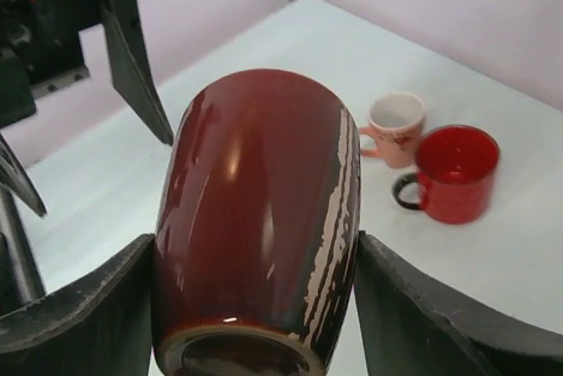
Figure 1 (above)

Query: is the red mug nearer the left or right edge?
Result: Right
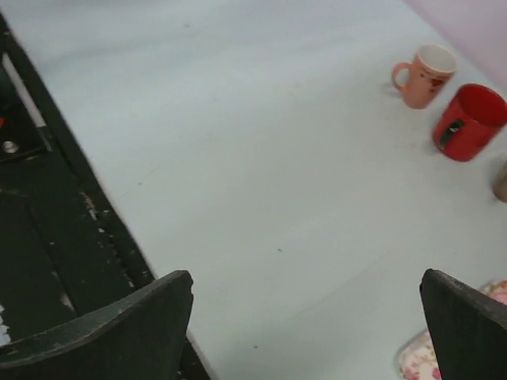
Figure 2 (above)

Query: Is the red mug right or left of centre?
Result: Right
